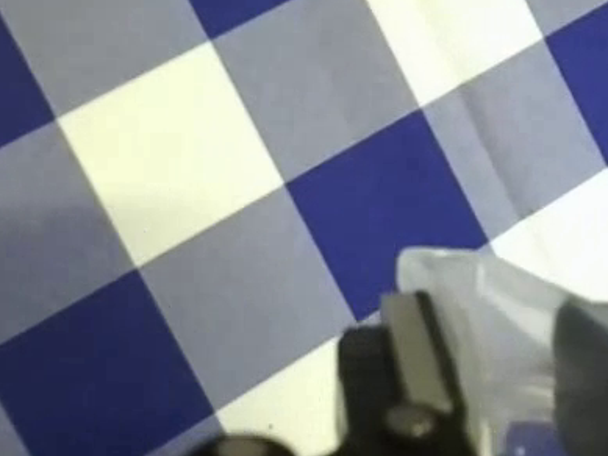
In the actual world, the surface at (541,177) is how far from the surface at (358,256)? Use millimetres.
The actual distance between the surface at (541,177) and the surface at (358,256) is close to 59 millimetres.
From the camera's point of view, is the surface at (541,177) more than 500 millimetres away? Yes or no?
No
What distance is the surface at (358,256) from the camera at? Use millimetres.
The camera sees the surface at (358,256) at a depth of 302 millimetres.
